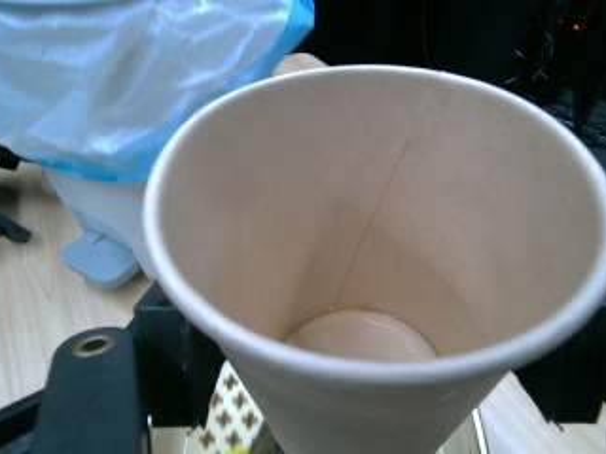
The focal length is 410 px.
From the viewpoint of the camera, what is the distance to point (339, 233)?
0.134 meters

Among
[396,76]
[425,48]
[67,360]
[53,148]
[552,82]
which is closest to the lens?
[67,360]

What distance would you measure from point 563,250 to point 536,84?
2.088 metres

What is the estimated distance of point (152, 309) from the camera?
0.231 feet

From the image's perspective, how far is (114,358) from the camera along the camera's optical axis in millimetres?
63

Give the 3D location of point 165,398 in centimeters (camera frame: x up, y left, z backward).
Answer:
(-3.1, 2.5, -7.5)

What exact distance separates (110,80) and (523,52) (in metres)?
1.874

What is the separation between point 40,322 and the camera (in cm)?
35.7

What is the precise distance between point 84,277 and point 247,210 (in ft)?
1.057

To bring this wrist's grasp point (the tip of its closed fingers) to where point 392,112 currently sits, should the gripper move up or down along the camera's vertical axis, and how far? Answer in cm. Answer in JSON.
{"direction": "up", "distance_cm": 3.3}

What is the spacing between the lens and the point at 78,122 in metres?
0.237

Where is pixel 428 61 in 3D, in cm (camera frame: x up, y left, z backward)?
(68.4, -52.1, -167.1)

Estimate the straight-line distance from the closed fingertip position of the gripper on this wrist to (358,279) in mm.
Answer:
44

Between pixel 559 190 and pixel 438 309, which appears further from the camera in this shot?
pixel 438 309

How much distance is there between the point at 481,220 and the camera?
94 mm

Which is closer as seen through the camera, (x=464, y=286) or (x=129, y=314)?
(x=464, y=286)

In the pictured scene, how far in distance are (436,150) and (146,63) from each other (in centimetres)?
18.5

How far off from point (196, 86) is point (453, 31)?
161.9cm

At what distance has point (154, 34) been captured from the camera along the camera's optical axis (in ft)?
0.713

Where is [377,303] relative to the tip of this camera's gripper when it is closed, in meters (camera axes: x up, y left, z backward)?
(-0.023, -0.015, -0.047)

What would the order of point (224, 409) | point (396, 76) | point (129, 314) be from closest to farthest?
point (396, 76), point (224, 409), point (129, 314)

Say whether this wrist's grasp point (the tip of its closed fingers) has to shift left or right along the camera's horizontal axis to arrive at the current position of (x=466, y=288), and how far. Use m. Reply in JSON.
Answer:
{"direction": "right", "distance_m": 0.031}

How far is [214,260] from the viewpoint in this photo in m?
0.088

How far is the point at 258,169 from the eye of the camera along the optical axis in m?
0.095

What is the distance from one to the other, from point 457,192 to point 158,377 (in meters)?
0.076

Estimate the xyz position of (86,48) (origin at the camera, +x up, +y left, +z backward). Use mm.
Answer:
(90, 109, -211)

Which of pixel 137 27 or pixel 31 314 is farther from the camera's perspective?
pixel 31 314
